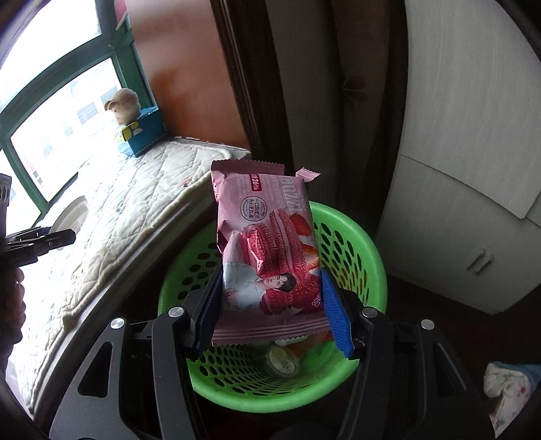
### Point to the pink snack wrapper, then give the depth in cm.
(267, 250), 11.4 cm

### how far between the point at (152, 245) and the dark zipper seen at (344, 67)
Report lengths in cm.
Not in frame.

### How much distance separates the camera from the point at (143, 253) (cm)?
23.1

